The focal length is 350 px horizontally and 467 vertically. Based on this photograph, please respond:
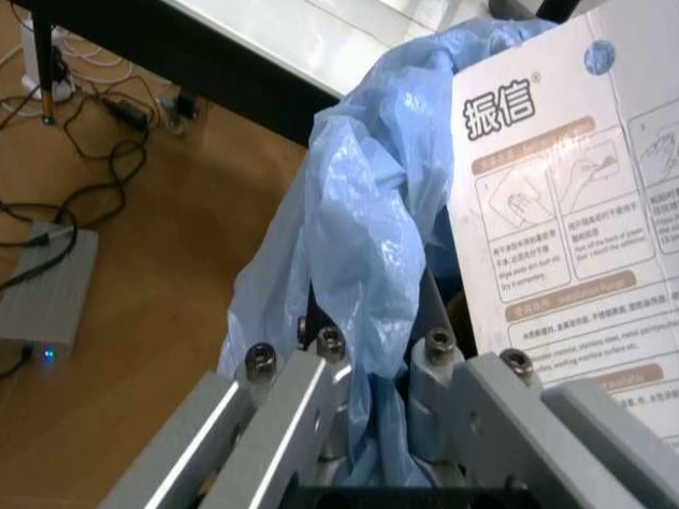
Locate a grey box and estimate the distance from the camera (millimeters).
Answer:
[44,287], 773 millimeters

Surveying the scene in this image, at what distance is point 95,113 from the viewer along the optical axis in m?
1.132

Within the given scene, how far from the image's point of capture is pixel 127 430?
2.446ft

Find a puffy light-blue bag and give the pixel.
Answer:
(362, 211)

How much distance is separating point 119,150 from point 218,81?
1.088 meters

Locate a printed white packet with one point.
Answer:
(576, 211)

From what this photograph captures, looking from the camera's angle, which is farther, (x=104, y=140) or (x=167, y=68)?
(x=104, y=140)

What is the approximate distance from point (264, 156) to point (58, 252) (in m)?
0.776

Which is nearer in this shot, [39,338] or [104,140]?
[39,338]

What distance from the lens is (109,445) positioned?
0.718 metres

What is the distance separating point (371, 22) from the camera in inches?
12.43

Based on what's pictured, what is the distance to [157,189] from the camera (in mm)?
1098

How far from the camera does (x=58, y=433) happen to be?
2.265 feet

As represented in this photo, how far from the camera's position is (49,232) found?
0.831 m

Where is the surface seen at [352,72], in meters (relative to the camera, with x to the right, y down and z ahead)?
(0.009, -0.095, 0.242)

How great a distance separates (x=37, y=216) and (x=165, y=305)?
358 millimetres

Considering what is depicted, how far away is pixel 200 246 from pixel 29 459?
1.785ft

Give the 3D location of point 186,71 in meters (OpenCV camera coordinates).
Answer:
(-0.101, -0.091, 0.227)

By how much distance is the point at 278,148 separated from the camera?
150.6 centimetres

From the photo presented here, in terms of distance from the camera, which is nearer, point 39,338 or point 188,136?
point 39,338
